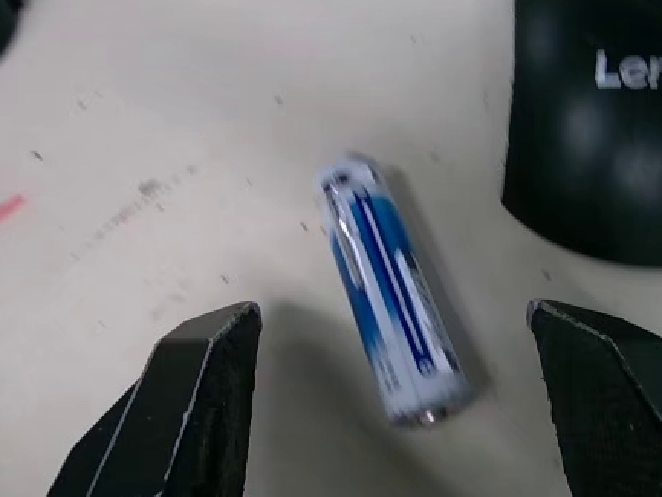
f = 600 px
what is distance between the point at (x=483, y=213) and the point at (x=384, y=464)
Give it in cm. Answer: 5.3
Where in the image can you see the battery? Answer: (x=393, y=312)
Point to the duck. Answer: No duck in view.
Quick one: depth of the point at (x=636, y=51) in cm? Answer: 10.5
